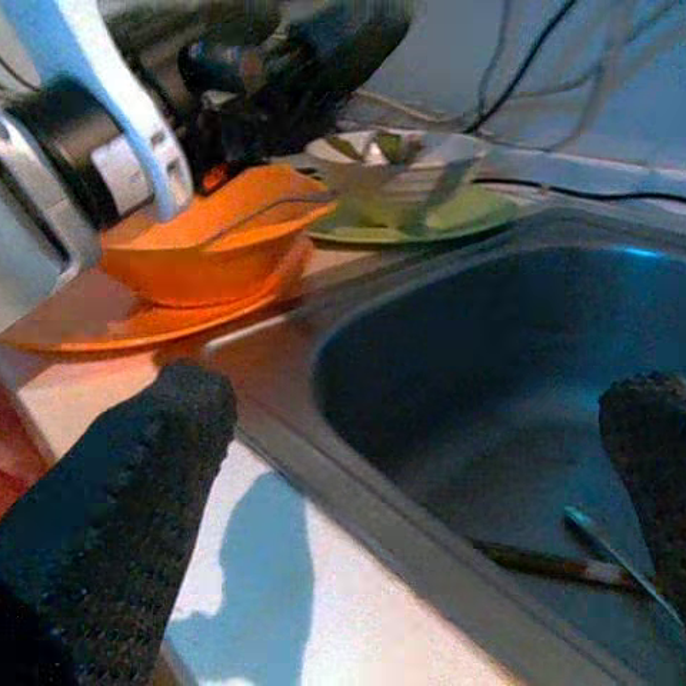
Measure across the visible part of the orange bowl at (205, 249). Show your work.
Physical size ≈ 13.1 cm
Opposite edges: (124, 282), (328, 201)
Size in the image = √((328 - 124)² + (282 - 201)²) = 219 px
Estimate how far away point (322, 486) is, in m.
0.234
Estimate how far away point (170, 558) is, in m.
0.077
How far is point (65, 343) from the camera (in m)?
0.311
